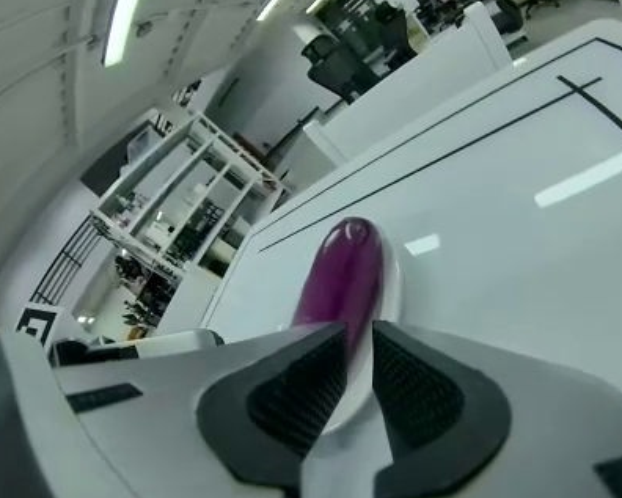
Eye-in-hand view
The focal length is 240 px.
[request] Give the depth of the point at (450, 68) relative to the camera.
[reply] 233 millimeters
[request] Find the distance between the point at (371, 274) and the camera.
[reply] 152 millimeters
[request] Give the 3D distance separating the point at (440, 76) and the point at (204, 25).
[reply] 3945 millimeters
[request] How far is the point at (234, 3) from me, looking through this camera?
[reply] 2358 millimeters
[request] depth of the point at (204, 25)
[reply] 2405 millimeters
[request] Tell me how far into the scene the point at (555, 352) sits, measured from the camera.
[reply] 71 millimeters
[request] From the camera's point of view, which is nearer: the point at (384, 10) or the point at (440, 76)?
[reply] the point at (440, 76)
[request] Distance between the point at (450, 68) and the point at (555, 352) please
[reply] 356 millimeters
